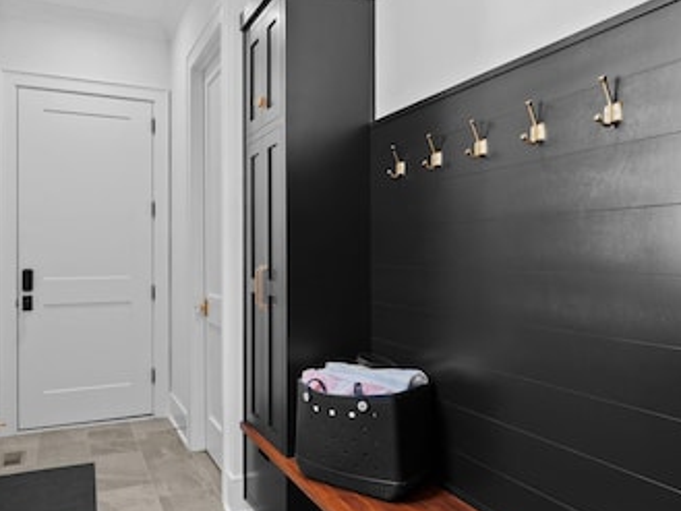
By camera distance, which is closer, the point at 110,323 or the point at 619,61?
the point at 619,61

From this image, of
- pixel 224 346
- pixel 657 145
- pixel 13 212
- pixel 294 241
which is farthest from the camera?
pixel 13 212

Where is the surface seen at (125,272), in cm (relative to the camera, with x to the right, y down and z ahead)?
(-153, 12, 446)

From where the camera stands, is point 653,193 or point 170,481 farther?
point 170,481

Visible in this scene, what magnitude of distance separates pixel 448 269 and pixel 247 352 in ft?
4.04

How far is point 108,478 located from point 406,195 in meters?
2.35

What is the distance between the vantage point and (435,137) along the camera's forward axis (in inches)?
80.4

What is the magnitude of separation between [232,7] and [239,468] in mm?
2210

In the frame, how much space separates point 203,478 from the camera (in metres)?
3.33

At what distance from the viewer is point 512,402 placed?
5.48 feet

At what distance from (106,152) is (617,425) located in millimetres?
3970

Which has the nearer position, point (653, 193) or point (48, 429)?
point (653, 193)

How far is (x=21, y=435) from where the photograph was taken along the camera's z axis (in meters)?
4.16

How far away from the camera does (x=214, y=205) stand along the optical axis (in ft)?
11.8

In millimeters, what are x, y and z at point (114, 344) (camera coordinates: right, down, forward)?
(-1602, 640, 4437)

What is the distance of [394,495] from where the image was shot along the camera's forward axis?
1.87 metres

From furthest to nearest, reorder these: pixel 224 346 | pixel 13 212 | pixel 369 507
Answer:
pixel 13 212 → pixel 224 346 → pixel 369 507

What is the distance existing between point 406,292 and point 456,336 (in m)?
0.35

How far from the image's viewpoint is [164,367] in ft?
15.0

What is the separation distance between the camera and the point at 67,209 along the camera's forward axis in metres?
4.32

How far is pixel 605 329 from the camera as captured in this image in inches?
54.6

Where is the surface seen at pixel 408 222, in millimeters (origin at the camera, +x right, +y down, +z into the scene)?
(248, -117, 2218)

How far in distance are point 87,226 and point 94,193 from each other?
236mm
